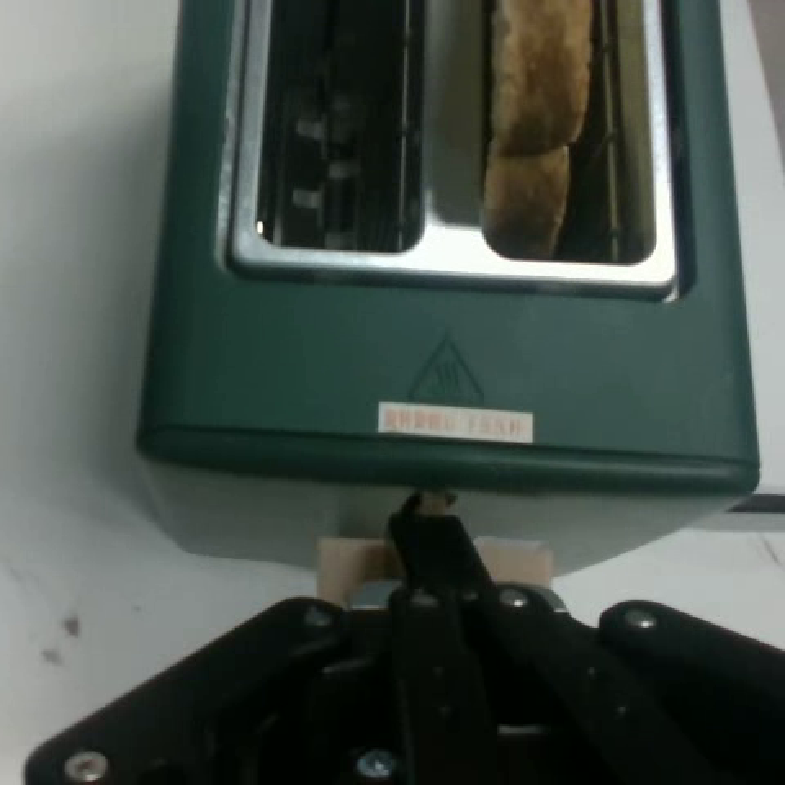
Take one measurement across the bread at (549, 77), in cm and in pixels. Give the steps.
Physical size ≈ 1.8 cm
Endpoints: (493, 76), (590, 78)
Apparent size = √((590 − 493)² + (78 − 76)²) = 97 px
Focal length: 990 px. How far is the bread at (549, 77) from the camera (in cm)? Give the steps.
Distance from the camera = focal length × physical size ÷ apparent size = 990 × 1.8 ÷ 97 = 18.4 cm
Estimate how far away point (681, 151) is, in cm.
21.1
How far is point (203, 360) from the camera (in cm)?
20.1
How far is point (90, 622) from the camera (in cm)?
35.0
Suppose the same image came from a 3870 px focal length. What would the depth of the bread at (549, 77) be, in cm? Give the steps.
Distance from the camera = focal length × physical size ÷ apparent size = 3870 × 1.8 ÷ 97 = 71.8 cm
